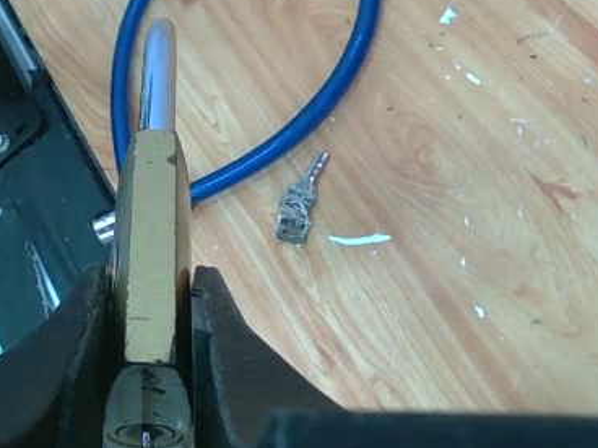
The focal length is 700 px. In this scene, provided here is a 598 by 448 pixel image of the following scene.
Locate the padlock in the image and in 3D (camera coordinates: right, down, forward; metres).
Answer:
[151, 221], at (-0.027, 0.000, 0.124)

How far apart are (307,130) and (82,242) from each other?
168 mm

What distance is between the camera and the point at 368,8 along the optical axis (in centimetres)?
41.1

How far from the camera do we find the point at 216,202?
42.6cm

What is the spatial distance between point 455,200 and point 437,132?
3.9cm

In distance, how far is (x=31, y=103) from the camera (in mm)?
478

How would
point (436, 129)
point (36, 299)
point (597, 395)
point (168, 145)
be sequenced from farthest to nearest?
1. point (36, 299)
2. point (436, 129)
3. point (597, 395)
4. point (168, 145)

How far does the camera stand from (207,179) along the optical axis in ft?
1.357

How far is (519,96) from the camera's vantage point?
385mm

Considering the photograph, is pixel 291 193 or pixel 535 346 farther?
pixel 291 193

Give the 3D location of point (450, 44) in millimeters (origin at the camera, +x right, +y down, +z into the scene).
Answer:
(83, -100, 403)

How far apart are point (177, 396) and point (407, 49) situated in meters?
0.332

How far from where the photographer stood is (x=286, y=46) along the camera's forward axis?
0.434 m

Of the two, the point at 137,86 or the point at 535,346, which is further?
the point at 137,86

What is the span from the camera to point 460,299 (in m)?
0.373

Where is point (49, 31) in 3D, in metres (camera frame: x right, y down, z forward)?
(-0.187, -0.145, 0.499)

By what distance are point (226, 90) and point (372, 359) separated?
0.613ft

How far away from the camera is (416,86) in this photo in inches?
15.89
